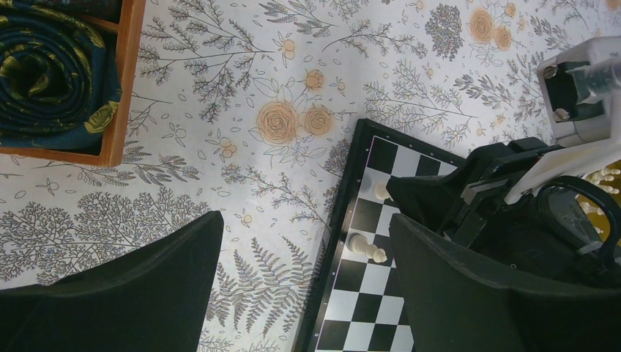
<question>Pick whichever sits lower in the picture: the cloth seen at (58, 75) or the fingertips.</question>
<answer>The fingertips</answer>
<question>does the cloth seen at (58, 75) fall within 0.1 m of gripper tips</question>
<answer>No</answer>
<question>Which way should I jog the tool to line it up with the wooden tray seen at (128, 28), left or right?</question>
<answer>Left</answer>
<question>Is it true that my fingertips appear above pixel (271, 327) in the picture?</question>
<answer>Yes</answer>
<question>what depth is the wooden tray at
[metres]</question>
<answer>Approximately 0.197 m</answer>
